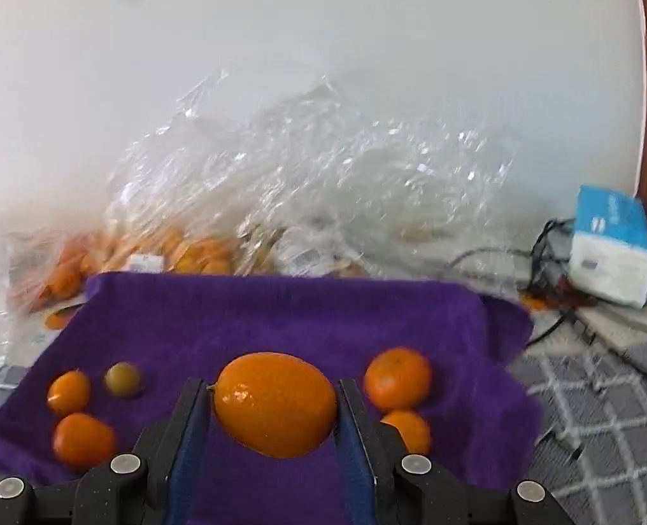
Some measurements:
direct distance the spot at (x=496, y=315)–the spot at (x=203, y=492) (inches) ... 9.3
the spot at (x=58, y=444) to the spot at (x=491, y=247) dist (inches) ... 15.3
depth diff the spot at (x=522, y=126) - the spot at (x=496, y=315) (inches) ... 4.5
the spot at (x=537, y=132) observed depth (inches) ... 15.4
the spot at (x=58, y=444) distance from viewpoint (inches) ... 7.2
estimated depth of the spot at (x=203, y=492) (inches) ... 7.6
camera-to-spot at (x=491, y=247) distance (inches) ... 14.0
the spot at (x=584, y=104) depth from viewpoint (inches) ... 14.4
